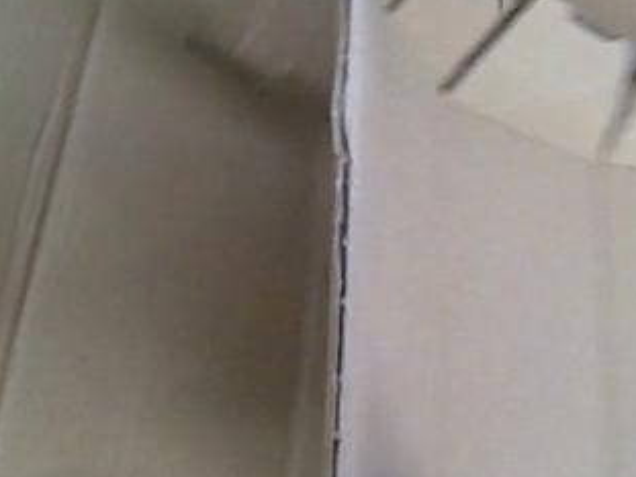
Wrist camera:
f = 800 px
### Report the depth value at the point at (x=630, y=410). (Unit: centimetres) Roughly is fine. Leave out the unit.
35

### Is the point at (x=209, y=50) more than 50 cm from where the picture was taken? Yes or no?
No

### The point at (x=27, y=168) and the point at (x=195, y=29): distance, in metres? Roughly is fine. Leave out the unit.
0.08

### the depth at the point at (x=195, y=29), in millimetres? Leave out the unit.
260

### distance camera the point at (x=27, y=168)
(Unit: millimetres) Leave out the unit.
211

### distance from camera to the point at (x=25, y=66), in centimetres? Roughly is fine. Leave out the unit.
22

